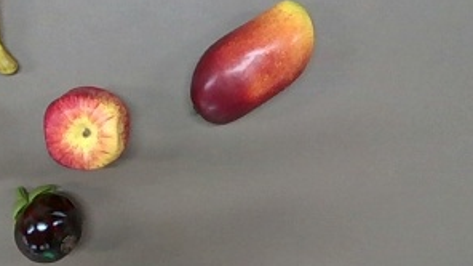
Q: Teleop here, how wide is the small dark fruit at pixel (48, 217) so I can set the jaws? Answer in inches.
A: Approx. 2.2 in
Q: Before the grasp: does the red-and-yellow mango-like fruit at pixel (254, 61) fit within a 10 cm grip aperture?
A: Yes
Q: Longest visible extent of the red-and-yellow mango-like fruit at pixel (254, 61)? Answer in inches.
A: Approx. 4.5 in
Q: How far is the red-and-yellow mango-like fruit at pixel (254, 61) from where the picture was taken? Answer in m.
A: Approx. 0.494 m
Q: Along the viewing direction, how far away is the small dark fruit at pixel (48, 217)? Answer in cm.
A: Approx. 52.5 cm
